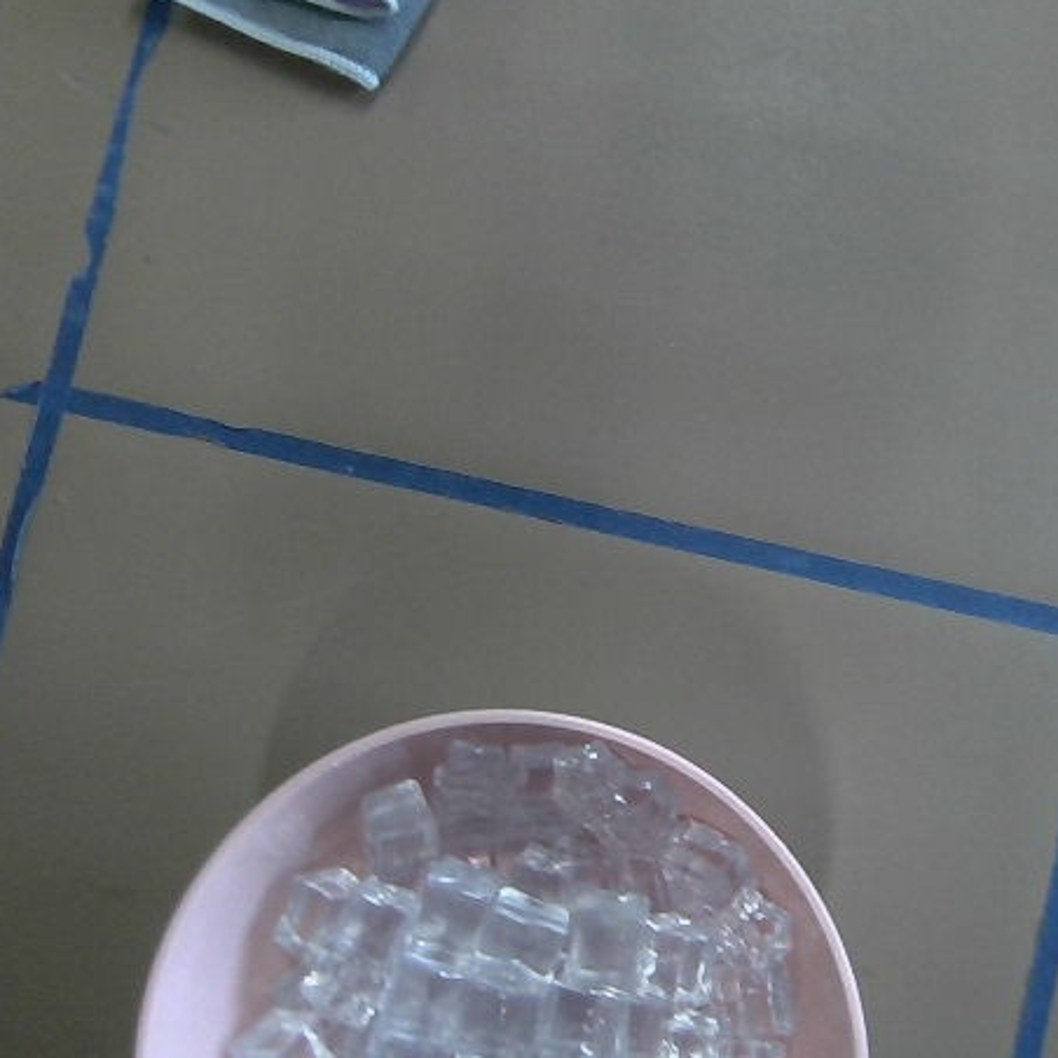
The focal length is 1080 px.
To push the pink bowl seen at (216, 965) aside, should the gripper travel along the left or right part of the frame?

left

With col = int(2 * x / width), which index would the pink bowl seen at (216, 965) get, column 0 or column 1?

column 0

